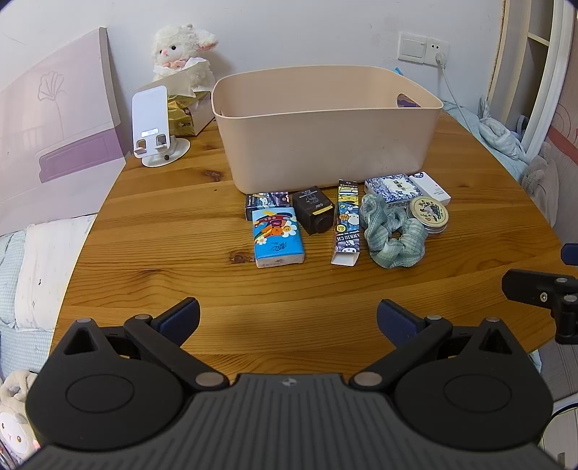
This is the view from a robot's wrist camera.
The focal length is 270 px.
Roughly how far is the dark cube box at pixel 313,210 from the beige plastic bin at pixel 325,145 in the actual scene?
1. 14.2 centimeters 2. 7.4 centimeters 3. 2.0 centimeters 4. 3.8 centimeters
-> 2
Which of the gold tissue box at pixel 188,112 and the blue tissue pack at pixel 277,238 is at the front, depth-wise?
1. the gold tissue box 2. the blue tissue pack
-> 2
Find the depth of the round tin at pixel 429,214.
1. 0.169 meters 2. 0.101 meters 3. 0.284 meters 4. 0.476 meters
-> 3
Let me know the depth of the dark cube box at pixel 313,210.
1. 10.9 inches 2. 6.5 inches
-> 1
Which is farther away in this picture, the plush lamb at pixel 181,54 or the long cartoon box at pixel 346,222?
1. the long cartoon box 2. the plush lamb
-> 2
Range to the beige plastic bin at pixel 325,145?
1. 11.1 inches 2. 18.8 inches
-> 1
